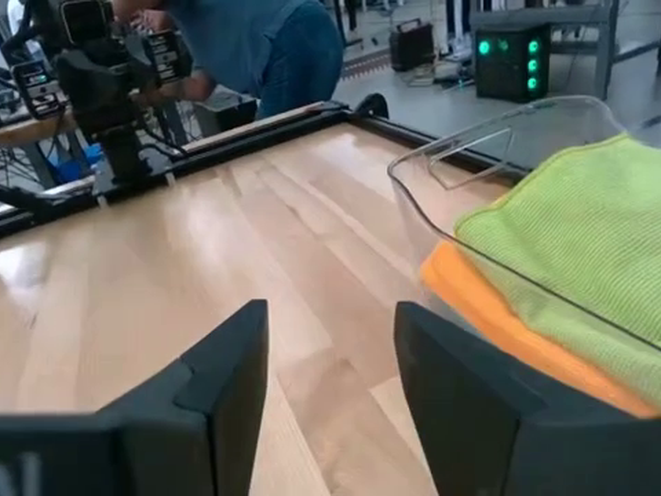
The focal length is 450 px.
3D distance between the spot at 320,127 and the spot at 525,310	588 mm
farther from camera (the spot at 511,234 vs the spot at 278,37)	the spot at 278,37
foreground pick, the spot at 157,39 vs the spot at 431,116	the spot at 157,39
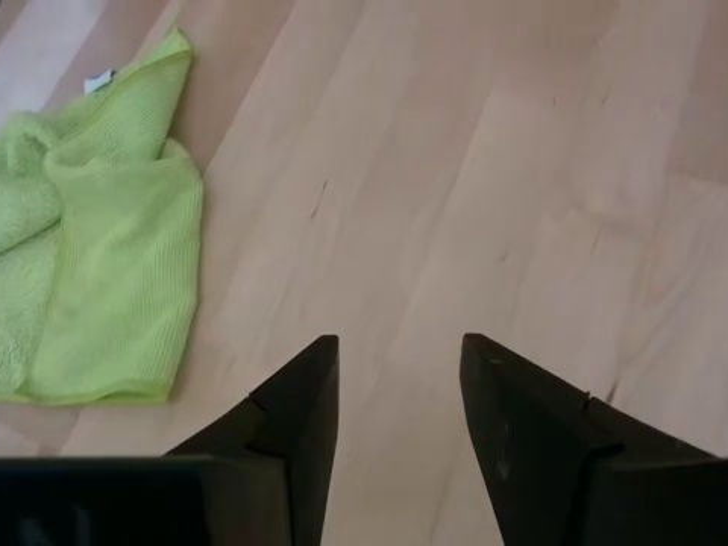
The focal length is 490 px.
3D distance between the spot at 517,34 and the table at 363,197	132 mm
